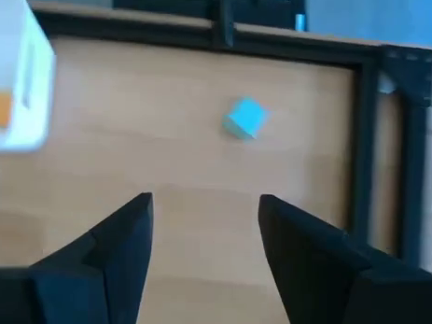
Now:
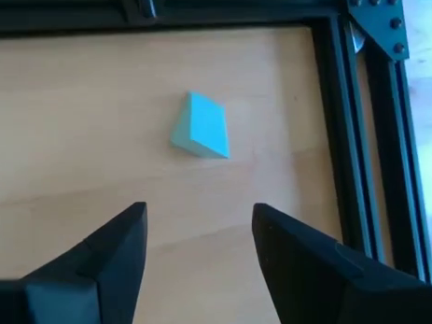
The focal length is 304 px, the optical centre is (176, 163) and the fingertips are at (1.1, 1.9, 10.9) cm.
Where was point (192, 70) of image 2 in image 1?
[249, 83]
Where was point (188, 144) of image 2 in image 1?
[233, 129]
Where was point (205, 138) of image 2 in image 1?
[246, 127]
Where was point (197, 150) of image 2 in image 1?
[238, 134]
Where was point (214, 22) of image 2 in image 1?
[271, 55]
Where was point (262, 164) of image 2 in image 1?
[284, 154]
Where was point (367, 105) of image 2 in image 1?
[388, 134]
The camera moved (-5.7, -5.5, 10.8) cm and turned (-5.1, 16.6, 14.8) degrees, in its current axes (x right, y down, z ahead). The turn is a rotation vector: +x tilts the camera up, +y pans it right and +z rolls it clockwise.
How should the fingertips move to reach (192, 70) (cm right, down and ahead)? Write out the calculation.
Match in image 1: (249, 83)
Lens distortion: small
With the camera's turn undone = (249, 83) rotated by (5.1, -16.6, -14.8) degrees = (135, 50)
Shift in x = 135 - 192 = -57 px
Pixels from centre = 135 - 176 = -41 px
Depth = (focal length * move right - pixels from centre * move ahead) / shift = (304 * (-5.7) - (-41) * 10.8) / (-57) = (-1732.8 - (-442.8)) / (-57) = -1290 / (-57) = 22.6 cm
Right of the camera = (x - centre x) * depth / focal length = (192 - 176) * 22.6 / 304 = 1.2 cm
Down from the camera = (y - centre y) * depth / focal length = (70 - 163) * 22.6 / 304 = -6.9 cm
From the fingertips = (right, down, depth) - fingertips = (1.2, -6.9, 22.6) - (1.1, 1.9, 10.9) = (0.1, -8.8, 11.7) cm
Between the fingers? no
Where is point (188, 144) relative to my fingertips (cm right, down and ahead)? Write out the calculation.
Match in image 1: (233, 129)
Lens distortion: small
With the camera's turn undone = (233, 129) rotated by (5.1, -16.6, -14.8) degrees = (131, 100)
Shift in x = 131 - 188 = -57 px
Pixels from centre = 131 - 176 = -45 px
Depth = (focal length * move right - pixels from centre * move ahead) / shift = (304 * (-5.7) - (-45) * 10.8) / (-57) = (-1732.8 - (-486)) / (-57) = -1246.8 / (-57) = 21.9 cm
Right of the camera = (x - centre x) * depth / focal length = (188 - 176) * 21.9 / 304 = 0.9 cm
Down from the camera = (y - centre y) * depth / focal length = (144 - 163) * 21.9 / 304 = -1.4 cm
From the fingertips = (right, down, depth) - fingertips = (0.9, -1.4, 21.9) - (1.1, 1.9, 10.9) = (-0.2, -3.3, 11.0) cm
Between the fingers? no
